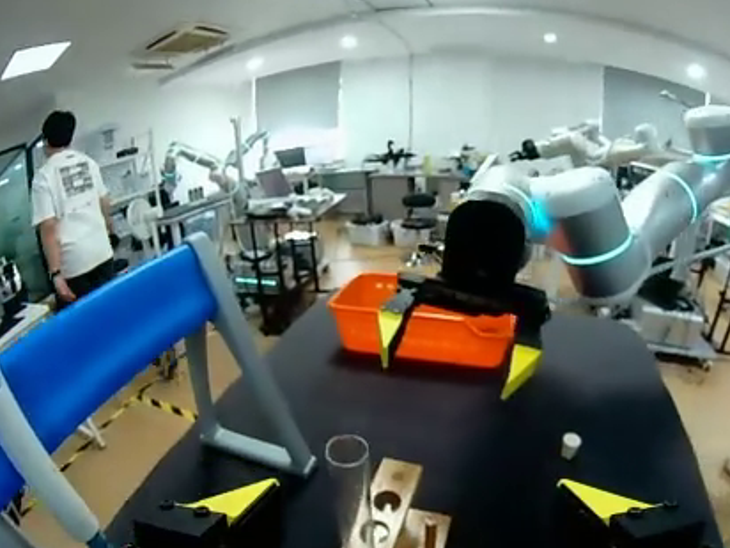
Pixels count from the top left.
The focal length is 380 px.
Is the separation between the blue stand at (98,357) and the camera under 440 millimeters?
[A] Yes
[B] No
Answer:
[A]
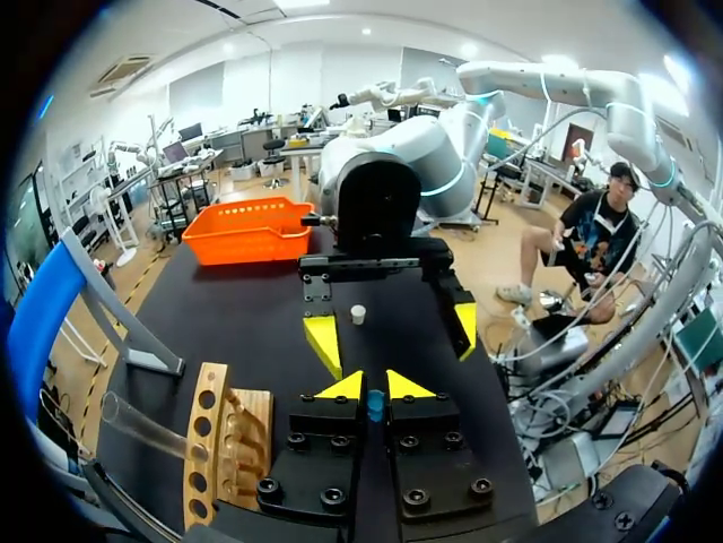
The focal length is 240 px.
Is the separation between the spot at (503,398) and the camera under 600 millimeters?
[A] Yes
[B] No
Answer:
[A]
